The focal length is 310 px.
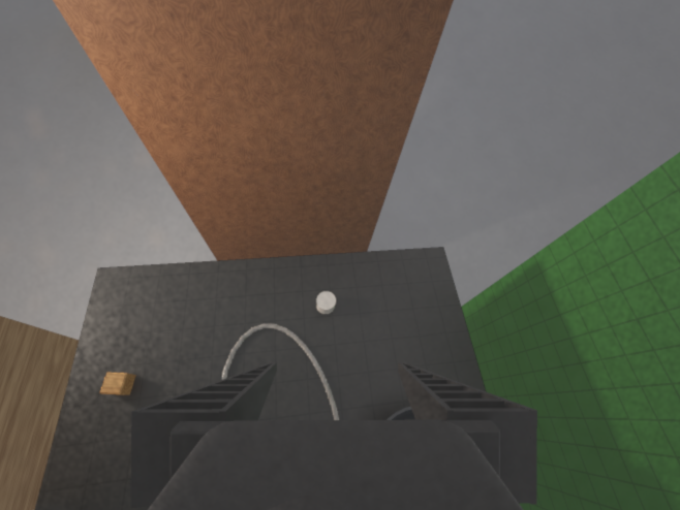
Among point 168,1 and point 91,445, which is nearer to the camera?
point 91,445

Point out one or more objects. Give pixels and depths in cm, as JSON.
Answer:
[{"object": "cap", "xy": [326, 303], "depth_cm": 42.1}, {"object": "block", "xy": [118, 383], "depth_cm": 35.7}]

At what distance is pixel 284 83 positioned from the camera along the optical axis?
1.750 feet

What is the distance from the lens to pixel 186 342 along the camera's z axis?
1.327 ft

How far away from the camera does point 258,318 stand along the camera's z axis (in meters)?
0.426

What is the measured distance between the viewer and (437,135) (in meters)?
1.874

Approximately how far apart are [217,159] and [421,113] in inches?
65.34

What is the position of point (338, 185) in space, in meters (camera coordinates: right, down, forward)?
(-0.003, -0.180, 0.793)

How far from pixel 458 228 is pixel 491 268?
0.840 feet

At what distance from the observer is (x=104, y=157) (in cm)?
159.6

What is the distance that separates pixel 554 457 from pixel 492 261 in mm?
1037

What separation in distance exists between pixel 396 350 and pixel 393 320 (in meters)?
0.042

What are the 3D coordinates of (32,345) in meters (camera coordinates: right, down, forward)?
(-0.636, 0.187, 0.649)

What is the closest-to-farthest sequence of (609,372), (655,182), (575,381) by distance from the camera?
1. (655,182)
2. (609,372)
3. (575,381)

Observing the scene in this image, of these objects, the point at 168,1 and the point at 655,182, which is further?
the point at 168,1

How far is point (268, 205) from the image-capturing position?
2.753 feet

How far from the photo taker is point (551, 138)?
76.73 inches

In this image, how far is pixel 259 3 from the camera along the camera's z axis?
428 millimetres
